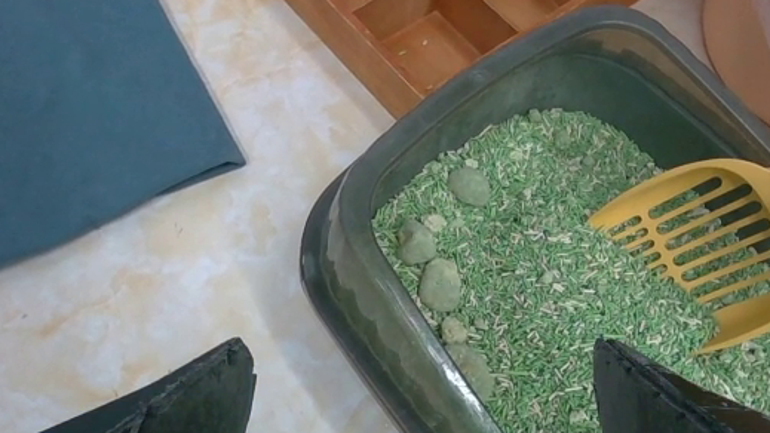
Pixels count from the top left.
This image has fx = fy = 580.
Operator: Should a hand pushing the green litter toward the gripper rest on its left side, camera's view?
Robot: No
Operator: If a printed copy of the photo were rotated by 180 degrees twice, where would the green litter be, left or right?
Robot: Right
